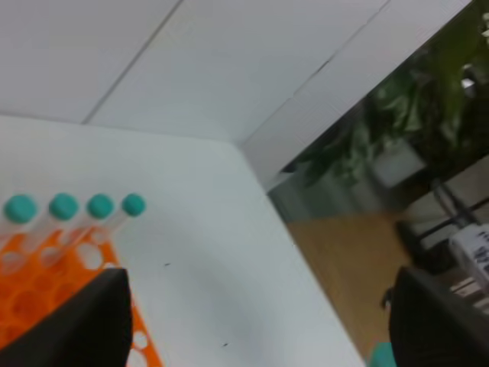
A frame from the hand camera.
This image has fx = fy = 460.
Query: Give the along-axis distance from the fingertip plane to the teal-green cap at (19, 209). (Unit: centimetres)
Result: 19.2 centimetres
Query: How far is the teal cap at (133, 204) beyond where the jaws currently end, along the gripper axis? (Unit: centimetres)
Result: 27.5 centimetres
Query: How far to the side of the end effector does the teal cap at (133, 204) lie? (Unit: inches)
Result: left: 4.2 inches
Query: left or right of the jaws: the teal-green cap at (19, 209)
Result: left
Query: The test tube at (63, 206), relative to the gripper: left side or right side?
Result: left
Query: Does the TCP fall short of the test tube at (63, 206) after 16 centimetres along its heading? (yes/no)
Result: yes
